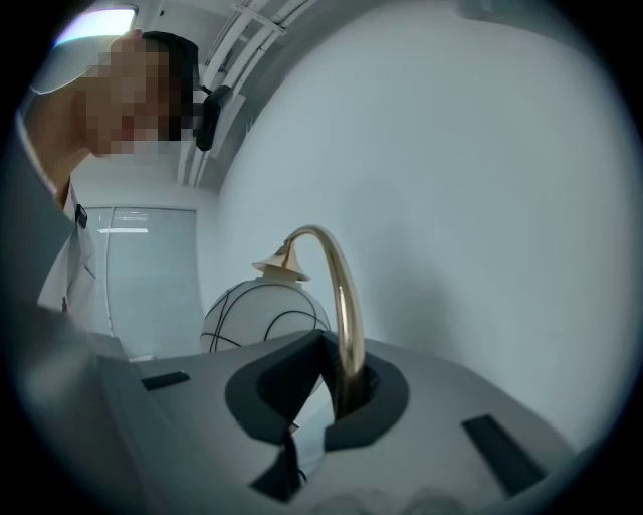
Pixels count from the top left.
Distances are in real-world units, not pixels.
line length the point at <458, 219> to the point at <416, 256>: 0.136 m
the point at <389, 149> depth (from camera): 0.372 m
further back: the point at <340, 126> or the point at <458, 219>: the point at <340, 126>
